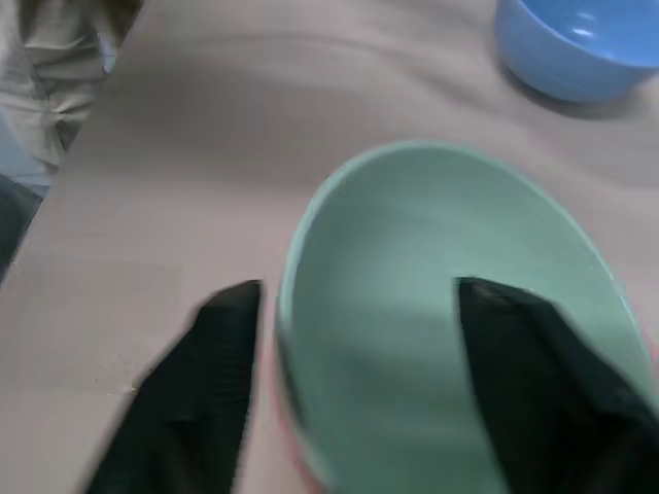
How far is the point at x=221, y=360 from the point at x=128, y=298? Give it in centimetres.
12.7
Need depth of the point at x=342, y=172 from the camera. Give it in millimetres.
125
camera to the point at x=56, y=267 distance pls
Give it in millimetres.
176
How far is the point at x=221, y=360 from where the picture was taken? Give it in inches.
2.7
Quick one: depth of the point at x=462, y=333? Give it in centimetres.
9.8
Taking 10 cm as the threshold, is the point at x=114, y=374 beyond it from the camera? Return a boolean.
true
